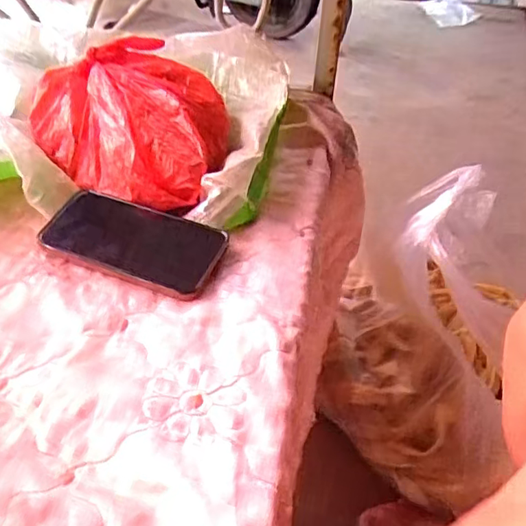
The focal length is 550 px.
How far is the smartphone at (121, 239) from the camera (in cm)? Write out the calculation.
Edges: (51, 217), (214, 269)
True size across the view ≈ 15.4 cm
Size in pixels = √((214 - 51)² + (269 - 217)²) = 171 px
Distance from the camera = focal length × true size / size in pixels = 550 × 15.4 / 171 = 49.5 cm
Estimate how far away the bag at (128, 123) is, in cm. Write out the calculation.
Edges: (28, 123), (229, 123)
True size across the view ≈ 21.7 cm
Size in pixels = 229 - 28 = 201 px
Distance from the camera = focal length × true size / size in pixels = 550 × 21.7 / 201 = 59.4 cm
